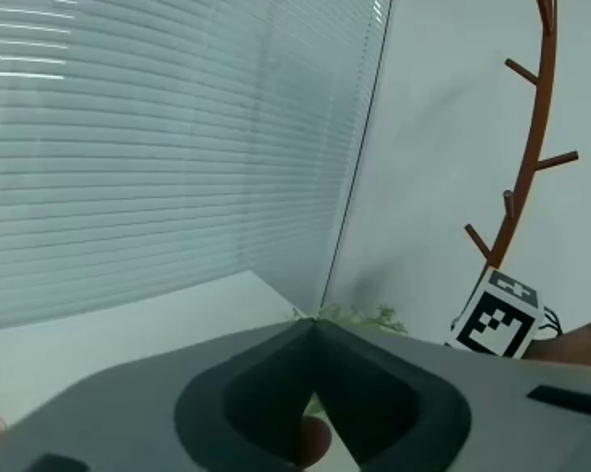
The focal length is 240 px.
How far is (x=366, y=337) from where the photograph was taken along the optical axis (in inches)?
3.57

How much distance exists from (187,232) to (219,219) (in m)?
0.071

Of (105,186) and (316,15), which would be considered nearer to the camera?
(105,186)

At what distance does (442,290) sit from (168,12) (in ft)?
3.305

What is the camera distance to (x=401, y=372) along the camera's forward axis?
6.5 cm

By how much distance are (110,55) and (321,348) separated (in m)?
0.430

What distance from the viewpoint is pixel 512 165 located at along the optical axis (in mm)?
539

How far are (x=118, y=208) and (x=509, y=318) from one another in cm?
51.4

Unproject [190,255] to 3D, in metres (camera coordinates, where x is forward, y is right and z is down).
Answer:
(0.476, -0.211, 0.042)

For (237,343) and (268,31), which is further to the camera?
(268,31)

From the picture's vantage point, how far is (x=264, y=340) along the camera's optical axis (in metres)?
0.090

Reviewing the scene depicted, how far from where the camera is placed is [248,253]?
58.4 cm

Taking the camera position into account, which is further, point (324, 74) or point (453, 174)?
point (453, 174)

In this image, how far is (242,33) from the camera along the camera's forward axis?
0.348m

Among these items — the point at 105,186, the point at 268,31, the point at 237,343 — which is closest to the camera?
the point at 237,343

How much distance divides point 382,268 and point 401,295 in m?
0.124

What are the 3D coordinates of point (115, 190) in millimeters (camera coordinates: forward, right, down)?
(334, -286, -63)

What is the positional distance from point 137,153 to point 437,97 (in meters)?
0.805

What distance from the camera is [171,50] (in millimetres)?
293

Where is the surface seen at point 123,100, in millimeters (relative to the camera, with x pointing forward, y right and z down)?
(286, -260, -191)

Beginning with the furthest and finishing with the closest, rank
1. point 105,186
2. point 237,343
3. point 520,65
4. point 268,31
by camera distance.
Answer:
1. point 520,65
2. point 268,31
3. point 105,186
4. point 237,343

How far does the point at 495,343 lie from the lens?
0.529 ft

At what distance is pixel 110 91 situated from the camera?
0.877 ft
